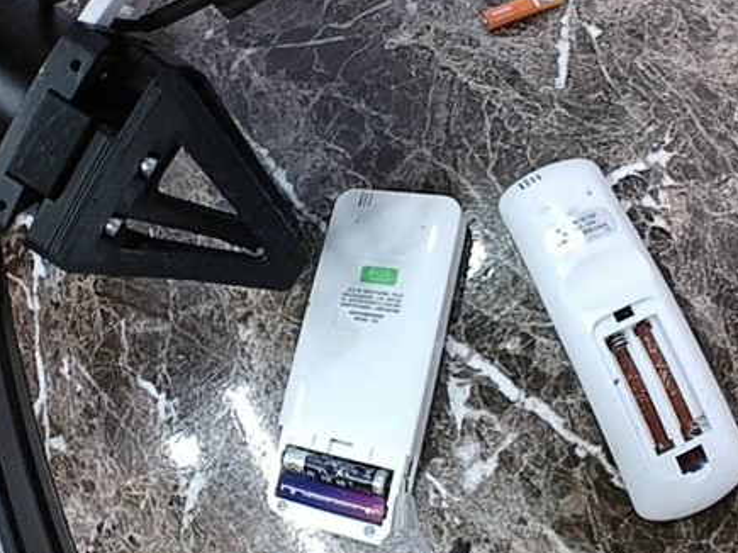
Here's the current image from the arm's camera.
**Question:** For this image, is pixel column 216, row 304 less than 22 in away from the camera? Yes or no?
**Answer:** Yes

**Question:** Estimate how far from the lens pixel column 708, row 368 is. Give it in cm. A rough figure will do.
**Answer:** 18 cm

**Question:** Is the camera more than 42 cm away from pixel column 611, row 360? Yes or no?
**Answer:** No

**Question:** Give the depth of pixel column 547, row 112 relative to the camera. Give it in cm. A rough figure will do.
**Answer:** 25 cm

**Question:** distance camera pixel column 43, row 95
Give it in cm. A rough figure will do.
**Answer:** 14 cm

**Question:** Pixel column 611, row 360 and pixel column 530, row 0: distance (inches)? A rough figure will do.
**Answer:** 7 in

